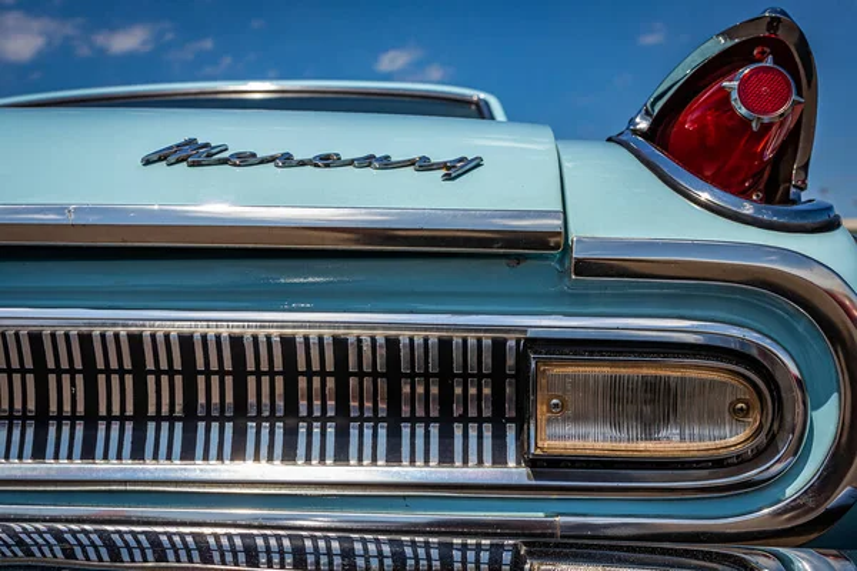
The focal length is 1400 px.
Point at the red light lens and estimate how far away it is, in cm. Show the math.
Location: (734, 130)
Edges: (689, 170), (790, 79)
Apparent size = √((790 − 689)² + (170 − 79)²) = 136 px
True size ≈ 11.0 cm
Depth = focal length × true size ÷ apparent size = 1400 × 11.0 ÷ 136 = 113.2 cm
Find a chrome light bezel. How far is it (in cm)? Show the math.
Location: (643, 456)
Edges: (532, 413), (792, 427)
Apparent size = √((792 − 532)² + (427 − 413)²) = 260 px
True size ≈ 19.4 cm
Depth = focal length × true size ÷ apparent size = 1400 × 19.4 ÷ 260 = 104.5 cm
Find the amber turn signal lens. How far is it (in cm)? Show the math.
Location: (642, 408)
Edges: (536, 406), (762, 414)
Apparent size = √((762 − 536)² + (414 − 406)²) = 226 px
True size ≈ 16.9 cm
Depth = focal length × true size ÷ apparent size = 1400 × 16.9 ÷ 226 = 104.7 cm
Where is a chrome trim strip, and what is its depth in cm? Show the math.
Location: (729, 201)
Edges: (609, 139), (837, 227)
Apparent size = √((837 − 609)² + (227 − 139)²) = 244 px
True size ≈ 19.0 cm
Depth = focal length × true size ÷ apparent size = 1400 × 19.0 ÷ 244 = 109.0 cm
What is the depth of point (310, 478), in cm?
104.8
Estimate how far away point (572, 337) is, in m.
1.041
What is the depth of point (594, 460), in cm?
104.7
